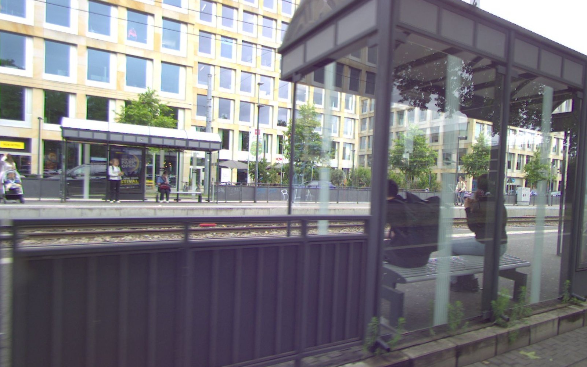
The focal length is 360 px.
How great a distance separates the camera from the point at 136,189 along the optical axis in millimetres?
15594

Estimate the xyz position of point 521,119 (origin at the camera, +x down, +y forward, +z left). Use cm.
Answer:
(-112, 634, -411)

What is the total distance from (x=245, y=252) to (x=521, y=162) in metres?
66.6

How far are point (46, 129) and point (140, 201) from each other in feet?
65.5

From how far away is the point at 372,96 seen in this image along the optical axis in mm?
2481

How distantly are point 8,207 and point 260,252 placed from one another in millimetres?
8687

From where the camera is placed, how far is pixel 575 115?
3.72 m

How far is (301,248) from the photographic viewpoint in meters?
5.84

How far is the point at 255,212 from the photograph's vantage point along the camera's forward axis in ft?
44.3

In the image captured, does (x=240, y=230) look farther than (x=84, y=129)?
No

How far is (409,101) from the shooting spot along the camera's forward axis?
5039 mm

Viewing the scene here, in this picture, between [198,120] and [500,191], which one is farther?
[198,120]

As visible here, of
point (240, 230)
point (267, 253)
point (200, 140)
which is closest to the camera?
point (267, 253)

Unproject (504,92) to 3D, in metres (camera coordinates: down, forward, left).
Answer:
(-0.77, 3.11, -1.86)

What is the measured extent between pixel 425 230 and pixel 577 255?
237 centimetres

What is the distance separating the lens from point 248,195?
17984 mm

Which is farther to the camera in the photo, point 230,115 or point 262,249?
point 230,115

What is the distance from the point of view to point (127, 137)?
544 inches

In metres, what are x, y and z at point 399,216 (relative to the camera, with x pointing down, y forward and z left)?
(0.28, 3.14, -0.94)

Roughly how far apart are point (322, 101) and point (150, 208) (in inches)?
394

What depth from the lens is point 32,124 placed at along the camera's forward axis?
1135 inches

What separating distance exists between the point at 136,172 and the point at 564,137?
1514 cm

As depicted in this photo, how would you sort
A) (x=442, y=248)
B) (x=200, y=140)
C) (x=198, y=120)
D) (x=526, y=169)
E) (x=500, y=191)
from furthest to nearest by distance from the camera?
(x=526, y=169), (x=198, y=120), (x=200, y=140), (x=500, y=191), (x=442, y=248)
